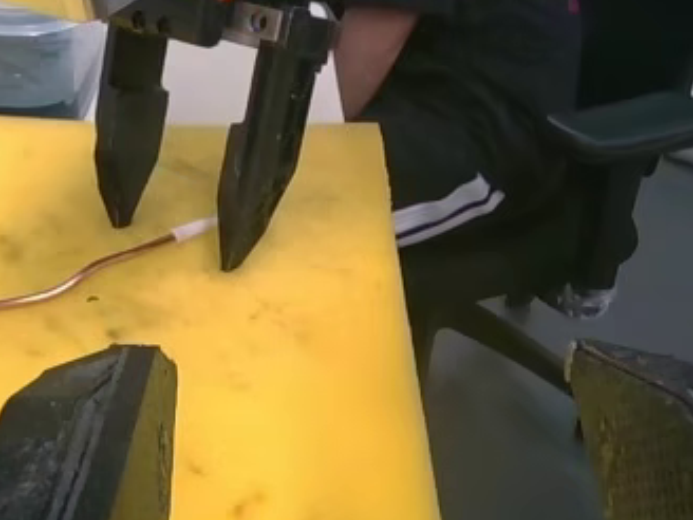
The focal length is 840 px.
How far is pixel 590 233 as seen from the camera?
0.895 m

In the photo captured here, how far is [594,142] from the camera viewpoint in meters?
0.828

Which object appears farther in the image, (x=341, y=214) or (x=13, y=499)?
(x=341, y=214)

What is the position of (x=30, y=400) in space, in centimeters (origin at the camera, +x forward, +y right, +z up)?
(7.3, -2.9, -1.3)

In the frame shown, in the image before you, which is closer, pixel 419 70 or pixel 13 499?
pixel 13 499

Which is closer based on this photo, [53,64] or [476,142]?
[53,64]

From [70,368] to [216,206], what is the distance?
20.4 centimetres

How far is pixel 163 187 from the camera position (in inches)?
11.40

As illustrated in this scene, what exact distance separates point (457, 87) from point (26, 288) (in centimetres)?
67.1

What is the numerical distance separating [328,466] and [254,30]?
123 mm

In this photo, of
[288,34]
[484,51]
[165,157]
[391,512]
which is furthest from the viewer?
[484,51]

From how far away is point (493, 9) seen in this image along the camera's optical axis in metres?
0.845

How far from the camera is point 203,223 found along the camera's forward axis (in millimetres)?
271

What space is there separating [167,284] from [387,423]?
0.268 ft

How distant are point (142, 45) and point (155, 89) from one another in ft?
0.061

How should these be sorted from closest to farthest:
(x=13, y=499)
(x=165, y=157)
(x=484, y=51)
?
(x=13, y=499) → (x=165, y=157) → (x=484, y=51)

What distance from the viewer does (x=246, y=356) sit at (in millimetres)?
223

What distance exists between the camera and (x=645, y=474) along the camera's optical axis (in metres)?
0.081

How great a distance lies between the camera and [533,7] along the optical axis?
0.851 meters

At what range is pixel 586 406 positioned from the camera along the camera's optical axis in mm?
97

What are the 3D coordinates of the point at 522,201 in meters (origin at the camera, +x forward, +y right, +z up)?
(0.887, 0.184, 0.059)

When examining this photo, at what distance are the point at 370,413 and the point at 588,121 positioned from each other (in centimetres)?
71.2

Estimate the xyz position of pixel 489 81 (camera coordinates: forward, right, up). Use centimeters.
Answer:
(85.4, 14.3, 17.7)
